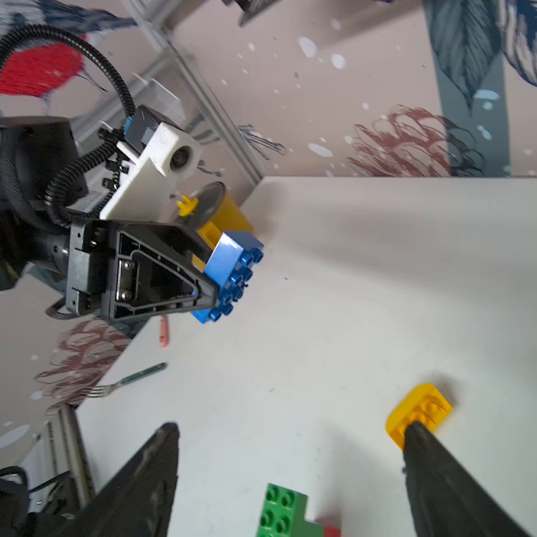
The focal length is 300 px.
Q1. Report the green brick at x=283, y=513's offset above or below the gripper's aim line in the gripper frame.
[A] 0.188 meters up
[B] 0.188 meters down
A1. [B]

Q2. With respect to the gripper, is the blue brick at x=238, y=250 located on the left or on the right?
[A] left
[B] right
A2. [A]

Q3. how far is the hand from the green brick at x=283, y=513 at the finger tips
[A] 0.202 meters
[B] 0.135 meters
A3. [A]

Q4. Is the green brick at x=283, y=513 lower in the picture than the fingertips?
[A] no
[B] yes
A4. [B]

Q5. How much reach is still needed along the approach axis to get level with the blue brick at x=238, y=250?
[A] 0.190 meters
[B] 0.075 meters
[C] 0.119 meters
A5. [C]

